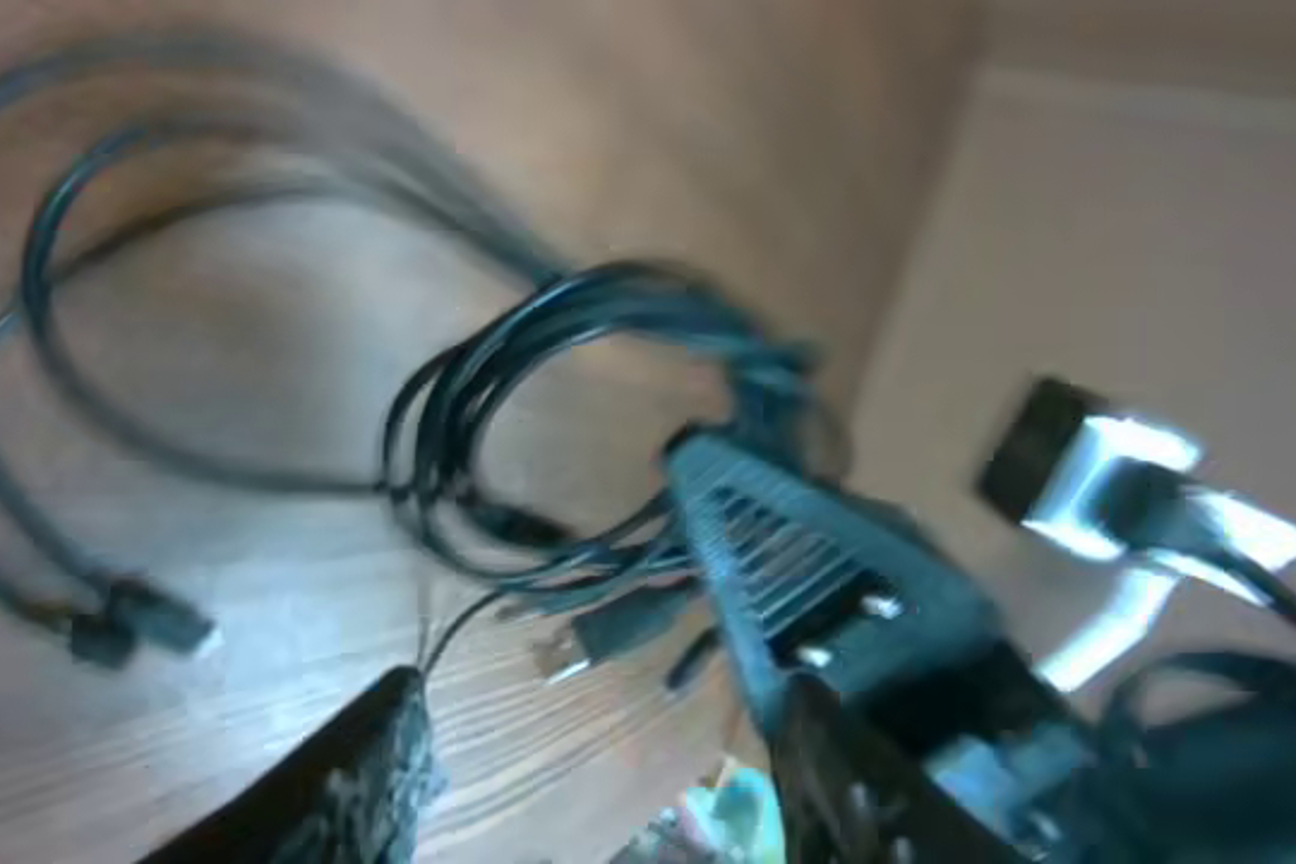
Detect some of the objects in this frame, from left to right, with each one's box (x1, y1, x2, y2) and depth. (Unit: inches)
- black USB connector: [65, 612, 139, 672]; 8.0 in
- black USB connector: [103, 576, 218, 655]; 8.5 in

